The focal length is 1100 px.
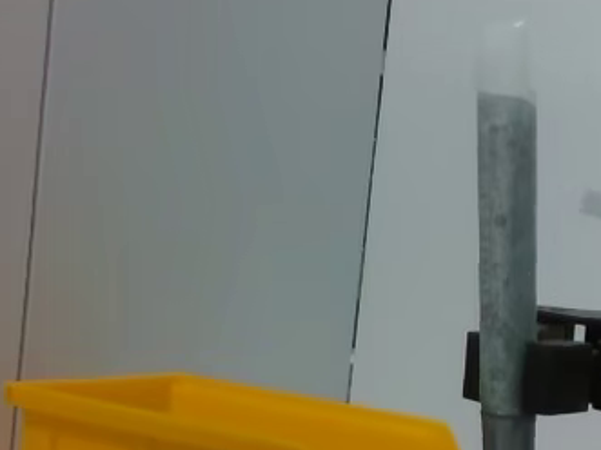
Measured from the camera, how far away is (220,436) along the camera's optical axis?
0.48 m

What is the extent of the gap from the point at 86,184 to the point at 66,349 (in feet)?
0.33

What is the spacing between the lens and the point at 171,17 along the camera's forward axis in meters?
0.72

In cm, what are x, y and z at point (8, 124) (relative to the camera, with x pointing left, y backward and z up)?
(16.0, -60.6, 5.5)

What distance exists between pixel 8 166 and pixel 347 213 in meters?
0.40

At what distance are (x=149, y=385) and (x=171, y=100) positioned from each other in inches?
7.77

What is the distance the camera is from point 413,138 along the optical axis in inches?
38.08

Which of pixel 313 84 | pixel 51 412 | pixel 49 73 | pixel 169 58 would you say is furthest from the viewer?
pixel 313 84

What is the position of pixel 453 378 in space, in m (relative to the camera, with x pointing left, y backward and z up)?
(-0.129, -0.937, -0.130)

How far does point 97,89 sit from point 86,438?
0.755 ft

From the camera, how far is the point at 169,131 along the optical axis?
2.394ft

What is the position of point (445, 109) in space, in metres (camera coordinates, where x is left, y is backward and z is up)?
(-0.123, -0.956, 0.098)

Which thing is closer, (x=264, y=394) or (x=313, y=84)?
(x=264, y=394)

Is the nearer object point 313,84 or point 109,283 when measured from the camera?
point 109,283

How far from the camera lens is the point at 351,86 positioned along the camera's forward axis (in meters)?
0.94

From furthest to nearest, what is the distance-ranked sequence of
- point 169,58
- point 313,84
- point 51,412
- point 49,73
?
1. point 313,84
2. point 169,58
3. point 49,73
4. point 51,412

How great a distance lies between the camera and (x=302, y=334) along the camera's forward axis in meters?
0.90

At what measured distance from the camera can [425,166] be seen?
96.0 cm

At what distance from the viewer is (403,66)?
0.98 meters

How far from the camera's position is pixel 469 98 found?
0.95m

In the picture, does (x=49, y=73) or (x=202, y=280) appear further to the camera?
(x=202, y=280)

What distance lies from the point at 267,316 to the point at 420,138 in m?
0.22

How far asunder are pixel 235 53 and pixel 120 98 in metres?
0.13
